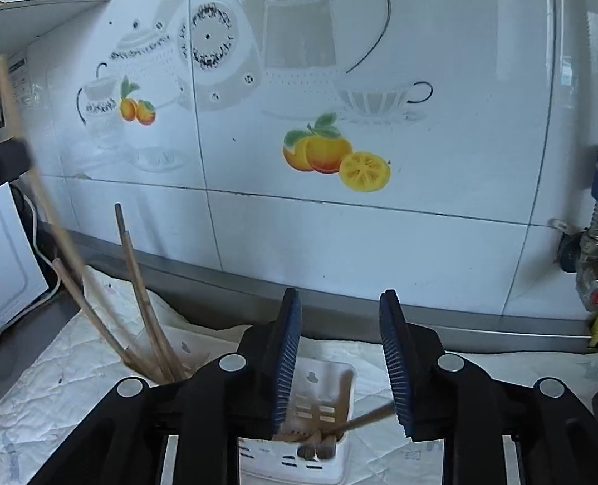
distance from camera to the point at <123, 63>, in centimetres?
33.2 cm
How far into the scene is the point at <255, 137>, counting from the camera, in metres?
0.319 m
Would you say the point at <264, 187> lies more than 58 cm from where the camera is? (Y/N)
N
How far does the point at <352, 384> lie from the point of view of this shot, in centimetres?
24.4 cm
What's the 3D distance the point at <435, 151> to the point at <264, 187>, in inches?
6.7 in
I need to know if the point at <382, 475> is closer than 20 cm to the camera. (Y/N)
N
